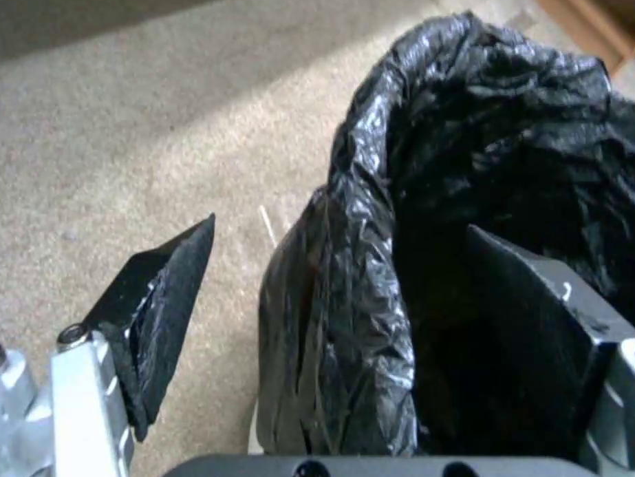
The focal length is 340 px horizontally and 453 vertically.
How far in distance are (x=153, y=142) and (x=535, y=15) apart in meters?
1.149

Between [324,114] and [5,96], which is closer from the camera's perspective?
[5,96]

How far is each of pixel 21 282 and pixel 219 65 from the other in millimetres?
310

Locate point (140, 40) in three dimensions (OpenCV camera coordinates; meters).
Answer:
(-0.238, -0.199, 0.444)

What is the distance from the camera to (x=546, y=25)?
1030 millimetres

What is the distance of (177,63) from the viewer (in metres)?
0.452

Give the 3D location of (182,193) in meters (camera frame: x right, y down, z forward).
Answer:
(-0.159, -0.040, 0.394)

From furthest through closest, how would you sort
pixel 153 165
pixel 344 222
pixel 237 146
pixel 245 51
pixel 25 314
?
pixel 245 51 → pixel 237 146 → pixel 153 165 → pixel 25 314 → pixel 344 222

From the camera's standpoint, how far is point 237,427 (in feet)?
1.113

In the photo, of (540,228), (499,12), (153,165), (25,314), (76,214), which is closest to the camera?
(540,228)

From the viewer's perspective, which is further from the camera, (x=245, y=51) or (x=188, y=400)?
(x=245, y=51)

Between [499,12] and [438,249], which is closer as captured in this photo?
[438,249]

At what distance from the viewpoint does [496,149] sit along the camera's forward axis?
182 mm

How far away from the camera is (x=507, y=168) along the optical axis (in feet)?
0.614

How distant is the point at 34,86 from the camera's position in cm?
36.9

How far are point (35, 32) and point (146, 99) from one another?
13.6 cm

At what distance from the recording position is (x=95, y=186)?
36.0 cm

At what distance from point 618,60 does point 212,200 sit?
1.375m

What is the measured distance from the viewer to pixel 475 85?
165mm

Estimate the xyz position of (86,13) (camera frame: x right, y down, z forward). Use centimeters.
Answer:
(-30.2, -22.0, 42.9)

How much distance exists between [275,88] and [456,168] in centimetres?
37.5

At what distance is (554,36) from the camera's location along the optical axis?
3.355ft

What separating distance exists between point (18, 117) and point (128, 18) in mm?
173
